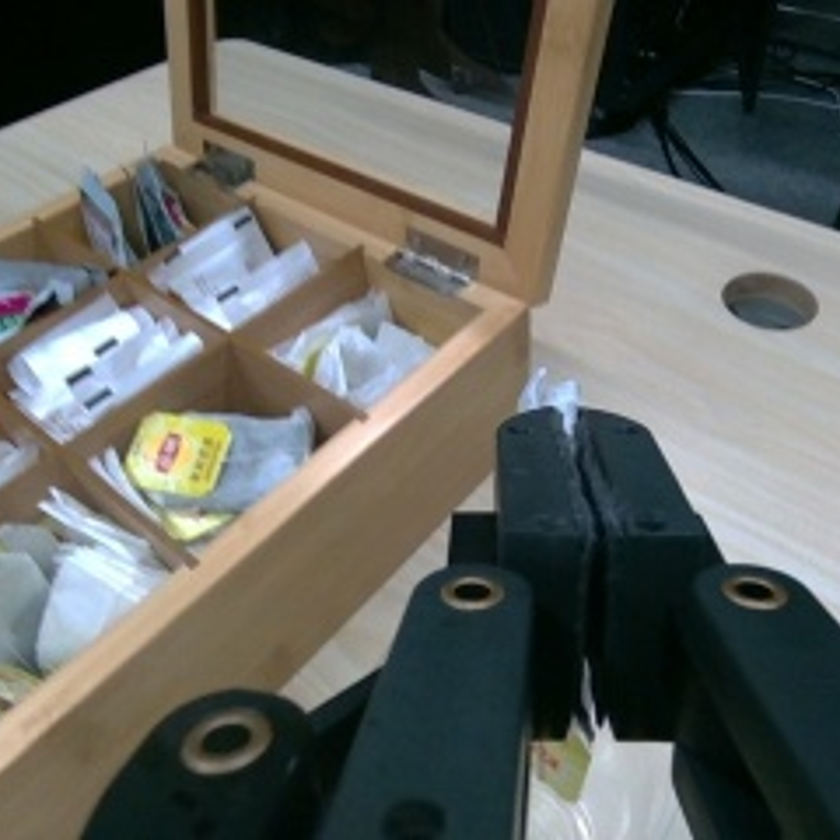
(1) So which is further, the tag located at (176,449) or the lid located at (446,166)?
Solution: The lid sits farther back.
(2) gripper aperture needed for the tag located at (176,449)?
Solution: Approximately 31 millimeters.
